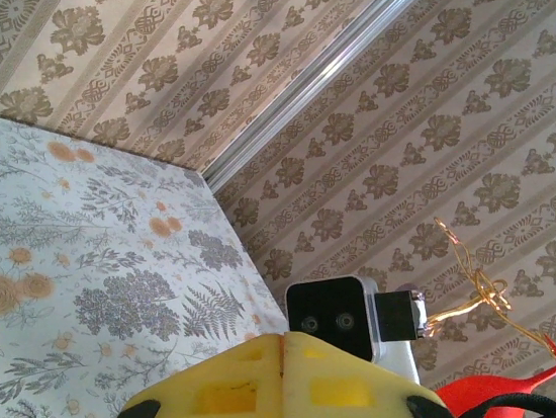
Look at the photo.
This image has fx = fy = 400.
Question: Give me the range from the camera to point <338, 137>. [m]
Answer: approximately 0.791 metres

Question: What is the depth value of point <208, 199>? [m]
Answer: approximately 0.827 metres

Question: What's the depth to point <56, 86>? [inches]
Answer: approximately 21.6 inches

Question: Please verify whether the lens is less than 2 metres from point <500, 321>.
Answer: yep

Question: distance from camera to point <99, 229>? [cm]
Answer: approximately 52.9 centimetres

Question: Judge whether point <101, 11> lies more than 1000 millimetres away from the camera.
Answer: nope

